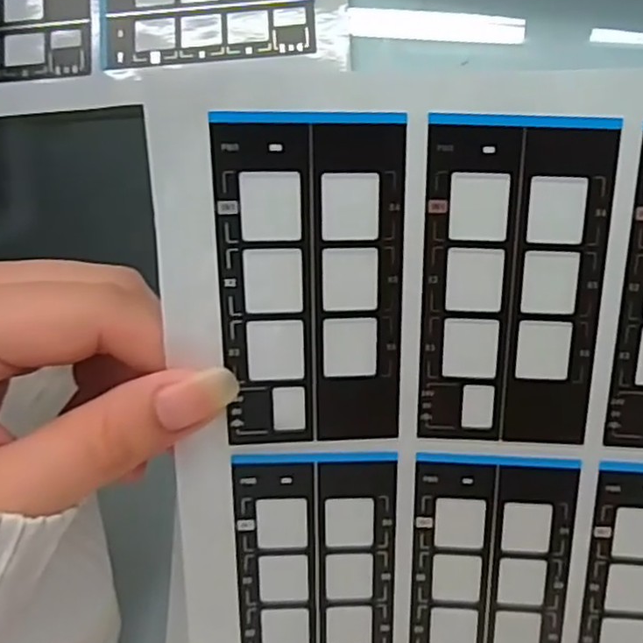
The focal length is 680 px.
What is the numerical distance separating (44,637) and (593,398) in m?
0.16

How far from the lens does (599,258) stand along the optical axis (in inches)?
6.43

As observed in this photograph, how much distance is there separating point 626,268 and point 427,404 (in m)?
0.07

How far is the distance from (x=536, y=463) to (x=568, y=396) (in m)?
0.02

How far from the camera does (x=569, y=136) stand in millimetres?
151

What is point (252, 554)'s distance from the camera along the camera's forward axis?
217mm

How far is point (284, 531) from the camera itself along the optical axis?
318 mm

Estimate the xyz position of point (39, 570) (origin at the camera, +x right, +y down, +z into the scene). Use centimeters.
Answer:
(-6.5, 5.6, 18.7)

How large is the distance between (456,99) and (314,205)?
0.04 meters

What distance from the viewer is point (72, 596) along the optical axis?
22.4 centimetres

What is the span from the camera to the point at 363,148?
0.519ft

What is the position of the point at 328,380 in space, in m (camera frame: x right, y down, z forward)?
(0.004, 0.013, 0.189)

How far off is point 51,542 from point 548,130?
0.509ft

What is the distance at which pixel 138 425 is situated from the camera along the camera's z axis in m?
0.18

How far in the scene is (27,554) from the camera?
178 mm

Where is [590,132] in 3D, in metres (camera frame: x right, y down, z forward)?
(0.065, -0.046, 0.150)

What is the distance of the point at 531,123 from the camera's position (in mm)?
151

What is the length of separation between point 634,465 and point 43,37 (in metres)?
0.28
